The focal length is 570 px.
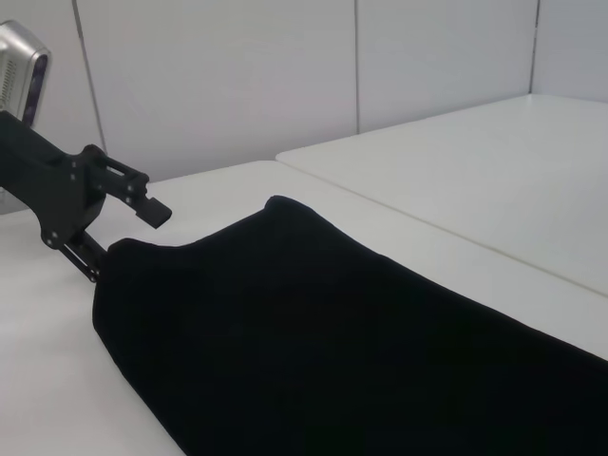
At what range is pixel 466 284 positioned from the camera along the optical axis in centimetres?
45.8

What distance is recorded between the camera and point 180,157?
0.836 metres

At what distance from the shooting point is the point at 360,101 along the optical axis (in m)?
0.959

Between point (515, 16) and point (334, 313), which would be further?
point (515, 16)

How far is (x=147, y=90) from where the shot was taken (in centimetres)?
78.2

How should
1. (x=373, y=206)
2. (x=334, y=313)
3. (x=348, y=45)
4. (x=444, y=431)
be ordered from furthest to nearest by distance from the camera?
(x=348, y=45)
(x=373, y=206)
(x=334, y=313)
(x=444, y=431)

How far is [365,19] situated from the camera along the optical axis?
91.4 cm

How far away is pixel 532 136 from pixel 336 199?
0.382 m

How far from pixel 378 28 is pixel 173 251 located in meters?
0.578

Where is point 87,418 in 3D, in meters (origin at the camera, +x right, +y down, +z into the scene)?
(-0.129, 0.110, 0.338)

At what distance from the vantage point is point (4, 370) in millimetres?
386

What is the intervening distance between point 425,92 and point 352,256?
597 millimetres

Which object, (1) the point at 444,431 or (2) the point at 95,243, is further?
(2) the point at 95,243

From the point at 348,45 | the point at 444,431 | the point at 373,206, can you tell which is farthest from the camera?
the point at 348,45

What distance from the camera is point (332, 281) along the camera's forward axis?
0.472 metres

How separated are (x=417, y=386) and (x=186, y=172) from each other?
584mm

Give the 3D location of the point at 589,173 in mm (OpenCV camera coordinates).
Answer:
(333, -66, 692)

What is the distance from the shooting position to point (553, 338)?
1.260ft

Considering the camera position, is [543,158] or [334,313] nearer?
[334,313]

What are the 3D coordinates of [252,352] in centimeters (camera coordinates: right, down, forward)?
(-3.9, 8.3, 38.6)

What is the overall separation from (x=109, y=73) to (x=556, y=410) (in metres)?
0.657

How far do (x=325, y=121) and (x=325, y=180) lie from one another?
23.2 centimetres

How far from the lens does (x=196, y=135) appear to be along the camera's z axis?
32.94 inches
